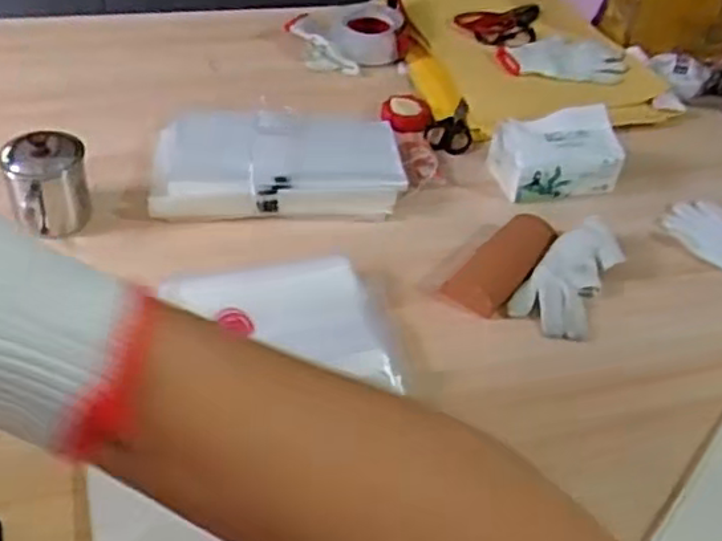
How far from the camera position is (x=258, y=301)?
855mm

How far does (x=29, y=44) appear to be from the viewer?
1.139 meters

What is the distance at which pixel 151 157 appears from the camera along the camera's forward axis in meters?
1.027

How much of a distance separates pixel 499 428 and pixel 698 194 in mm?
491

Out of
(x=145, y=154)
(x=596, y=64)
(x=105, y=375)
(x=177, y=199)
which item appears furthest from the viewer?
(x=596, y=64)

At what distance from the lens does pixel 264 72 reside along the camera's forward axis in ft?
3.992

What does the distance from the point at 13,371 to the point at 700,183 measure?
106.6 centimetres

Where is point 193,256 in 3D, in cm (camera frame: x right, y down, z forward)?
(-19.6, -1.6, 95.8)

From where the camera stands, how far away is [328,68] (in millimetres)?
1222

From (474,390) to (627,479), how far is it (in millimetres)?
166

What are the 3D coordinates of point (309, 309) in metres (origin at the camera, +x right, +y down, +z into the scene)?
(-0.053, 0.040, 0.845)

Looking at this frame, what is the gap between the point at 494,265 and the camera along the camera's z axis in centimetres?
90.0

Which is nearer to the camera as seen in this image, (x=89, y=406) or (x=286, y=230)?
(x=89, y=406)

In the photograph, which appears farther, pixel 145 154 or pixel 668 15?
pixel 668 15

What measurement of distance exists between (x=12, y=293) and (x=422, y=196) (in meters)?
0.846

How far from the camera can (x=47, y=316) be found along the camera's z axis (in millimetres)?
216

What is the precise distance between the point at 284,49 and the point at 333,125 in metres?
0.291

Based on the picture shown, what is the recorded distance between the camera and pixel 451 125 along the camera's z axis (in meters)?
1.143

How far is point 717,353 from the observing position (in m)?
0.887

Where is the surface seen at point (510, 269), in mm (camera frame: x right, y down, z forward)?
(163, -1, 898)

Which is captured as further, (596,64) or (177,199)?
(596,64)

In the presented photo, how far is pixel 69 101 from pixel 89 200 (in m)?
0.242

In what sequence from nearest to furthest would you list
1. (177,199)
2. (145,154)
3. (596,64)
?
(177,199) → (145,154) → (596,64)
